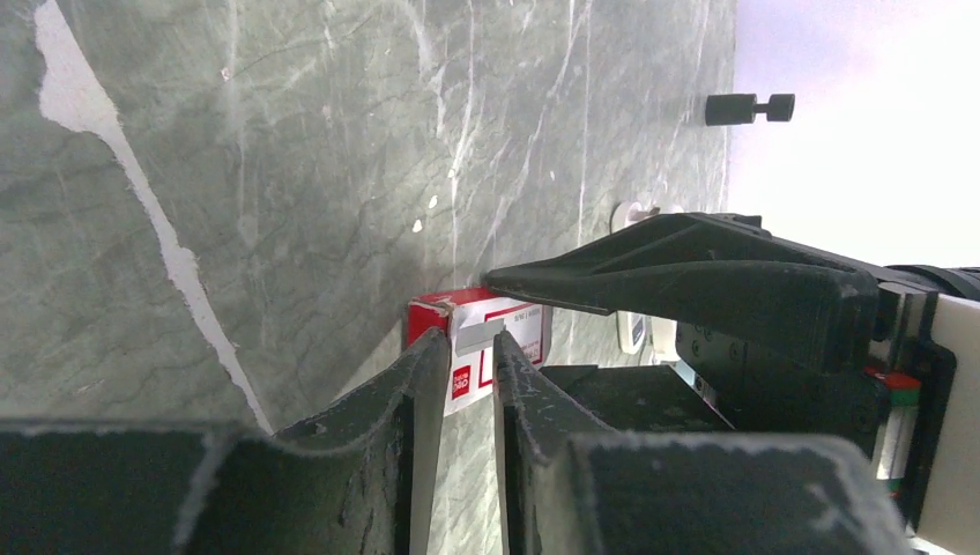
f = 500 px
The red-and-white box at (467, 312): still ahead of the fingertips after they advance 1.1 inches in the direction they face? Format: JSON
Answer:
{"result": false}
